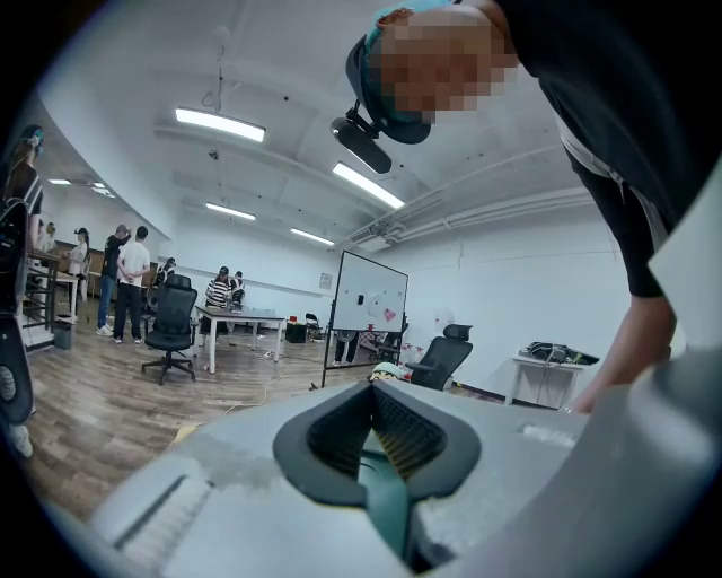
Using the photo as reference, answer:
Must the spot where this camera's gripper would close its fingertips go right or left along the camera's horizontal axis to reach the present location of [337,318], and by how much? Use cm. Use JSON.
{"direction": "left", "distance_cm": 29.0}

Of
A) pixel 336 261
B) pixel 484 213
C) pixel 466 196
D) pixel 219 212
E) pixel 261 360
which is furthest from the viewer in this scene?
pixel 336 261

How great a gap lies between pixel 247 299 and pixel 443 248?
514.1 cm

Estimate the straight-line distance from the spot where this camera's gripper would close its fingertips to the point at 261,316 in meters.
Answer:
2.681

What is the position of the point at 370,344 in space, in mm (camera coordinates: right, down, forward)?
(127, 1116, 3571)

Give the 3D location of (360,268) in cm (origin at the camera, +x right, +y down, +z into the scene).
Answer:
(-4.9, -29.2, 196.6)

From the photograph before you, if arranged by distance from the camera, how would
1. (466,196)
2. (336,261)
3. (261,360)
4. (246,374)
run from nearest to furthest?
(246,374), (261,360), (466,196), (336,261)

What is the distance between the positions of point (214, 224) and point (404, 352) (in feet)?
18.990

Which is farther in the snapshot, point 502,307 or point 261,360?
point 261,360

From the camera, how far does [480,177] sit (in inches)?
85.02

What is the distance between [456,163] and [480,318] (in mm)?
2592

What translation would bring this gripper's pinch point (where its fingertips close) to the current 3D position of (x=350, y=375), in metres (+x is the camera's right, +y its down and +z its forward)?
(-0.233, 1.236, 2.398)

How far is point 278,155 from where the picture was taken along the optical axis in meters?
2.172

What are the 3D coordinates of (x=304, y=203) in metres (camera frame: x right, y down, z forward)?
(-1.433, -2.116, 3.629)

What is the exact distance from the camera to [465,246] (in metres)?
2.772

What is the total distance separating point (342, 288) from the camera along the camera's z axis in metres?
1.809

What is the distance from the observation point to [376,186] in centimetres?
212.9

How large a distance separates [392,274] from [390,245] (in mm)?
2025

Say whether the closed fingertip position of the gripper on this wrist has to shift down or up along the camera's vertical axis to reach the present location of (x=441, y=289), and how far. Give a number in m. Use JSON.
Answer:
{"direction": "up", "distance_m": 0.120}

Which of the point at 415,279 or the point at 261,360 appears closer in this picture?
the point at 261,360

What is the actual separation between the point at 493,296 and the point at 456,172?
220.7 cm

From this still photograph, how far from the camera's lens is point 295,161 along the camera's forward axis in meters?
2.331

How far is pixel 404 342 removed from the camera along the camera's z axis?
3.437 meters

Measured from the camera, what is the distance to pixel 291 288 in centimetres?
498.8

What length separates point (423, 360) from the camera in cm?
157.2

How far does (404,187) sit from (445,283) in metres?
2.009
